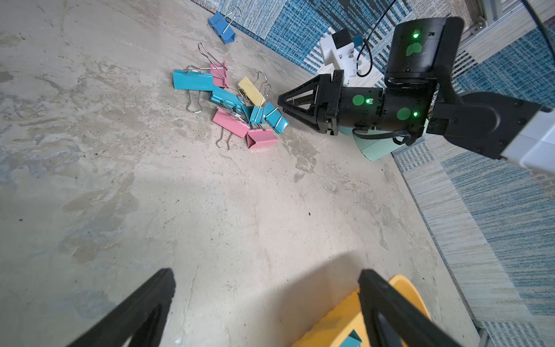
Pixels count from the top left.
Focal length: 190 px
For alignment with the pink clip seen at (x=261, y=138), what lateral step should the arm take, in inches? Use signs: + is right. -0.4
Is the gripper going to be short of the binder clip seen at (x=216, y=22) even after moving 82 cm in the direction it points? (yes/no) No.
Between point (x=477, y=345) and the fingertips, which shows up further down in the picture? Point (x=477, y=345).
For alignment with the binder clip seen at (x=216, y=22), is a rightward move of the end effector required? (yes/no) No.
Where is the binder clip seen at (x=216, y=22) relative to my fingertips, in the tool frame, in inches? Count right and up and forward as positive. -3.8, 6.0, 14.8
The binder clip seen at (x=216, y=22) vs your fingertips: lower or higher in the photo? Higher.
